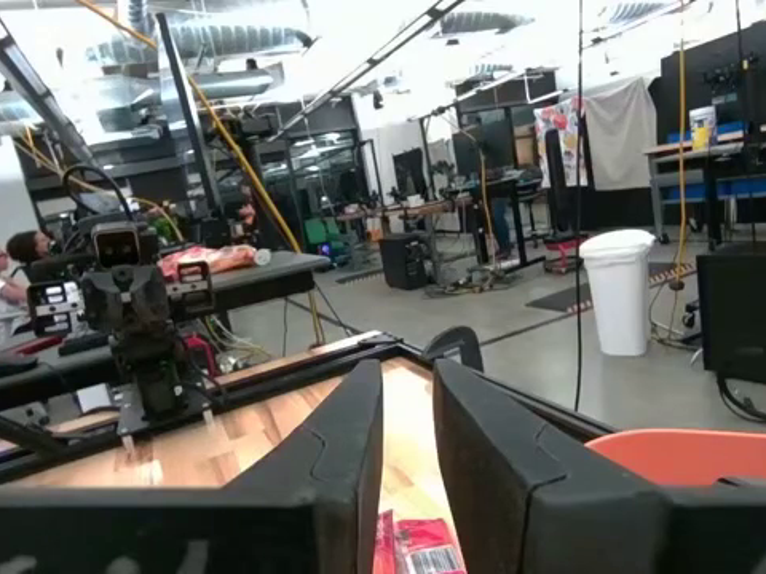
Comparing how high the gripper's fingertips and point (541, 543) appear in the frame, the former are higher.
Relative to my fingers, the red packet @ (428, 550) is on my right.
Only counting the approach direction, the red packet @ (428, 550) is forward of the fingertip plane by 0.187 m.
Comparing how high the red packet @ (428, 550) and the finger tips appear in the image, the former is lower.
